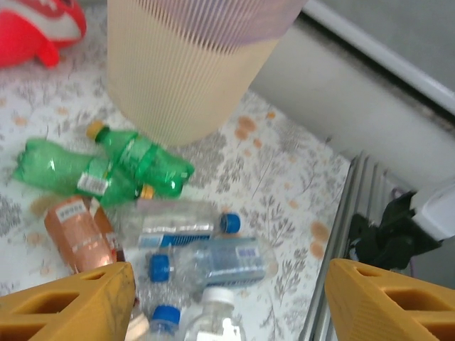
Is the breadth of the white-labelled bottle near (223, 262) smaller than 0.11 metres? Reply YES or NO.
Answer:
YES
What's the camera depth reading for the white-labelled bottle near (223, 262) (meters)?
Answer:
0.341
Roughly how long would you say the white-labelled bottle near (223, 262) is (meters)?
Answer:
0.162
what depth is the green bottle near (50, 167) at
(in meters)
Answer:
0.319
